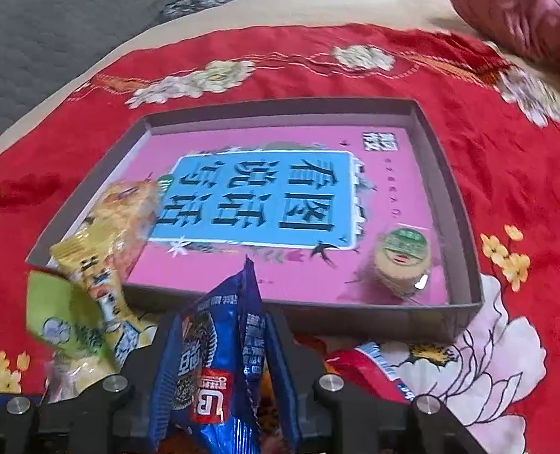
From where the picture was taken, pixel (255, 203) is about 10 in away.
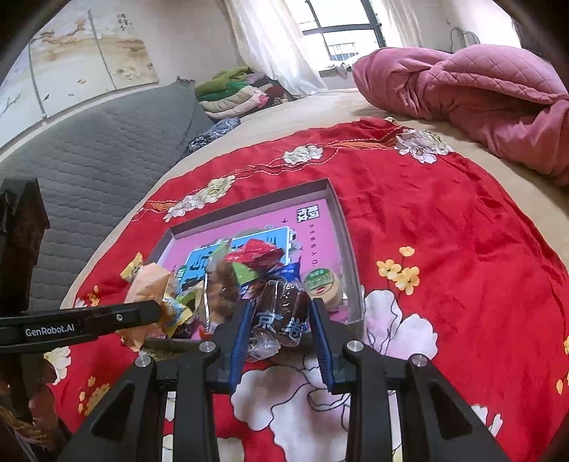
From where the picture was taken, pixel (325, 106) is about 35 in away.
